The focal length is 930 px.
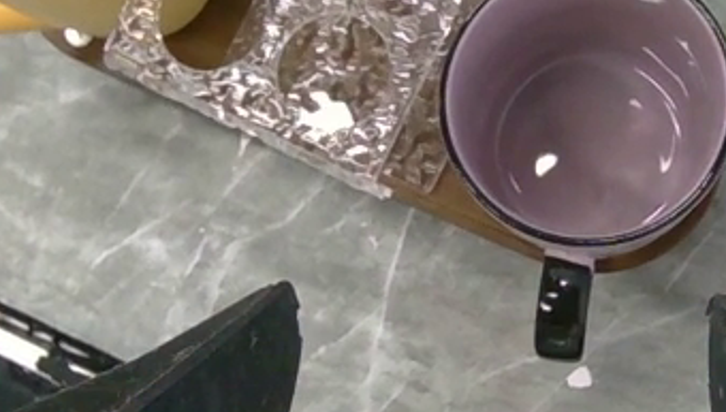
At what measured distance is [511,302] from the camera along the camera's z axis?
0.379m

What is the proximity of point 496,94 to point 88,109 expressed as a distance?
201mm

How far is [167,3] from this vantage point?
12.30 inches

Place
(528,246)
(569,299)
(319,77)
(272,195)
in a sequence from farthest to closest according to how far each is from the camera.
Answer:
(272,195) > (528,246) > (319,77) > (569,299)

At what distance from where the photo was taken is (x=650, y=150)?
1.100ft

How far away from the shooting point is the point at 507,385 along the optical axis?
375mm

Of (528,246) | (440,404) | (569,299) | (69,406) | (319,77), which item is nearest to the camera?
(69,406)

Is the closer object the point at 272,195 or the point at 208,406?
the point at 208,406

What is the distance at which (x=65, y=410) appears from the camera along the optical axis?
0.337 ft

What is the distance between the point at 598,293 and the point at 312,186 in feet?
0.424

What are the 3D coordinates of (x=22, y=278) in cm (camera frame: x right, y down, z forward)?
(-14.5, 3.1, 43.4)

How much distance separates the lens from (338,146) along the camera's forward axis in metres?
0.292

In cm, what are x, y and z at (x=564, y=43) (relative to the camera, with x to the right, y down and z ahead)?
(7.1, -5.7, 31.9)

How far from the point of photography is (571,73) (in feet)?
1.104

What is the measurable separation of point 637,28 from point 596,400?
0.153 m

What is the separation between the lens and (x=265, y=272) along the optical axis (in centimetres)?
40.6

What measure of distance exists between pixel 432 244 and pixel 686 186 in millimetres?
137

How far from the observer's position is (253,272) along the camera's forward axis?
0.408 metres

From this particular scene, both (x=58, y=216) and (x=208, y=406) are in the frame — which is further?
(x=58, y=216)

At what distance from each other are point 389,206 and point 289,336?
0.245 meters

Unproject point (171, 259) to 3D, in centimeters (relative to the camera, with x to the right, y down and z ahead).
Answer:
(-7.9, 2.3, 41.8)

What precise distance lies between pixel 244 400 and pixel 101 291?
0.311 meters
